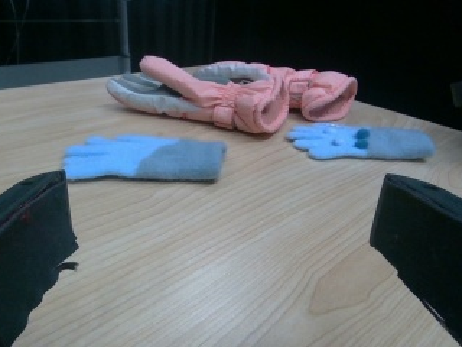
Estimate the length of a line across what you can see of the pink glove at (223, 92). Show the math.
Physical span: about 20.1 cm
Edges: (128, 75), (288, 105)
Apparent span = sqrt((288 - 128)^2 + (105 - 75)^2) = 163 px
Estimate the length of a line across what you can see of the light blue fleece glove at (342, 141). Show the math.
Physical span: about 13.0 cm
Edges: (293, 141), (432, 141)
Apparent span = 432 - 293 = 139 px
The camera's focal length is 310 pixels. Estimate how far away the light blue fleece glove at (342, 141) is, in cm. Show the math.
Distance = focal length * physical span / apparent span = 310 * 13.0 / 139 = 29.0 cm
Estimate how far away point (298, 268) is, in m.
0.18
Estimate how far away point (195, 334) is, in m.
0.14
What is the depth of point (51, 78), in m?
1.54
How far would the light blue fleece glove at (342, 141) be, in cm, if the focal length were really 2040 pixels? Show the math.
Distance = focal length * physical span / apparent span = 2040 * 13.0 / 139 = 190.8 cm
